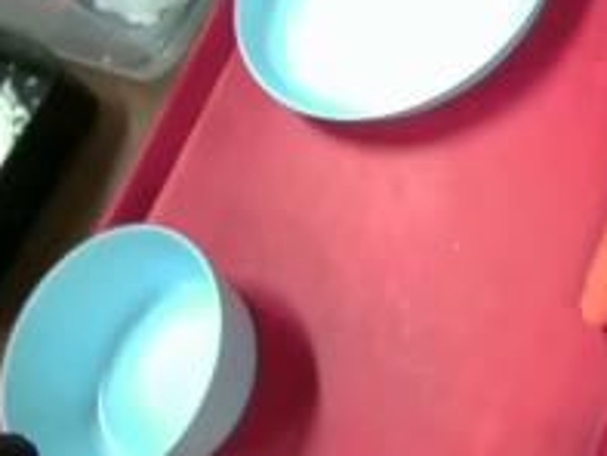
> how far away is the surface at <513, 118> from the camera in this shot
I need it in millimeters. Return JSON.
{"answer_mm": 454}
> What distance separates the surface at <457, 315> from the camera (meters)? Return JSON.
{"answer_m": 0.44}
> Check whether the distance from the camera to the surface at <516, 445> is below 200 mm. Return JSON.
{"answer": false}
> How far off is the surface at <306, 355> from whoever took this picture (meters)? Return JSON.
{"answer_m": 0.47}
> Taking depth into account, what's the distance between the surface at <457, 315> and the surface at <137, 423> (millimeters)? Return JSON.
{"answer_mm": 160}
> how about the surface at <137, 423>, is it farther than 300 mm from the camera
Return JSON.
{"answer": true}
